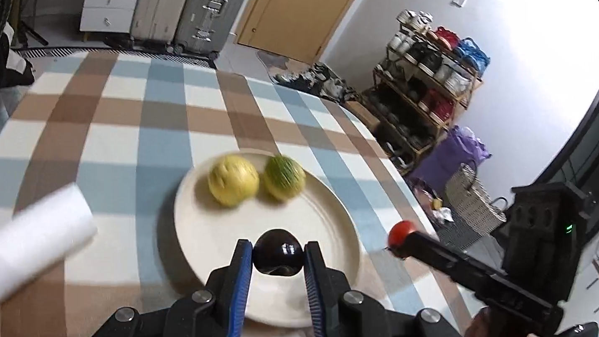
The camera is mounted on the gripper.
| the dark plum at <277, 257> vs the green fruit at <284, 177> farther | green fruit |
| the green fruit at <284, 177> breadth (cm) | 5 |
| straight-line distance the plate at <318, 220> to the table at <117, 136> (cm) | 28 |
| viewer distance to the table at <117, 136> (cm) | 27 |
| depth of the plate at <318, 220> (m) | 0.32 |
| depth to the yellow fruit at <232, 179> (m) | 0.25 |
